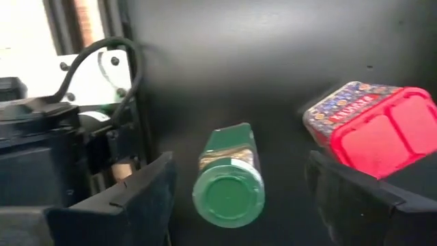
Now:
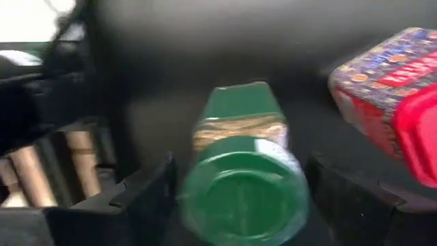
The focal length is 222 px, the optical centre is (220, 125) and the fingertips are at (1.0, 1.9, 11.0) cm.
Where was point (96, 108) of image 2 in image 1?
[138, 147]
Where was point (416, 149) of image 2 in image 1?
[345, 160]
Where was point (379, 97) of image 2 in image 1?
[325, 129]
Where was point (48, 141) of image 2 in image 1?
[101, 173]
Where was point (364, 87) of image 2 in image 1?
[320, 123]
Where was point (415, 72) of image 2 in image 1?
[346, 113]
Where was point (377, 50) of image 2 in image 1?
[331, 96]
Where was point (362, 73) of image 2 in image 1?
[321, 113]
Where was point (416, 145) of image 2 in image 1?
[345, 157]
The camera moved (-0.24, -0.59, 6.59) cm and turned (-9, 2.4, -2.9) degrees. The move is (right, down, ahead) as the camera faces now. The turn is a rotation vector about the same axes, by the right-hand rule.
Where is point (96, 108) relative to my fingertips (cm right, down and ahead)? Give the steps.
Same point in image 1: (138, 147)
Lens distortion: small
Without the rotation = (138, 147) rotated by (9, -2.4, 2.9) degrees = (127, 108)
Shift in x = 127 − 96 = 31 px
Pixels from centre = 127 − 220 = -93 px
Depth = (focal length × move right − pixels from centre × move ahead) ÷ shift = (222 × (-0.24) − (-93) × 6.59) ÷ 31 = (-53.28 − (-612.87)) ÷ 31 = 559.59 ÷ 31 = 18.1 cm
Right of the camera = (x − centre x) × depth ÷ focal length = (96 − 220) × 18.1 ÷ 222 = -10.1 cm
Down from the camera = (y − centre y) × depth ÷ focal length = (108 − 125) × 18.1 ÷ 222 = -1.4 cm
Offset = (right, down, depth) − fingertips = (-10.1, -1.4, 18.1) − (1.0, 1.9, 11.0) = (-11.1, -3.3, 7.1) cm
Would closing now pinch that exact spot? no
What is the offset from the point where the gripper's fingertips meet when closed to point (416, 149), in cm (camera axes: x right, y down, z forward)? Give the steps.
Same point in image 1: (345, 160)
Lens distortion: small
Without the rotation = (345, 160) rotated by (9, -2.4, 2.9) degrees = (330, 130)
Shift in x = 330 − 416 = -86 px
Pixels from centre = 330 − 220 = 110 px
Depth = (focal length × move right − pixels from centre × move ahead) ÷ shift = (222 × (-0.24) − 110 × 6.59) ÷ (-86) = (-53.28 − 724.9) ÷ (-86) = -778.18 ÷ (-86) = 9.0 cm
Right of the camera = (x − centre x) × depth ÷ focal length = (416 − 220) × 9.0 ÷ 222 = 7.9 cm
Down from the camera = (y − centre y) × depth ÷ focal length = (149 − 125) × 9.0 ÷ 222 = 1.0 cm
Offset = (right, down, depth) − fingertips = (7.9, 1.0, 9.0) − (1.0, 1.9, 11.0) = (6.9, -0.9, -2.0) cm
Would closing now pinch that exact spot? no
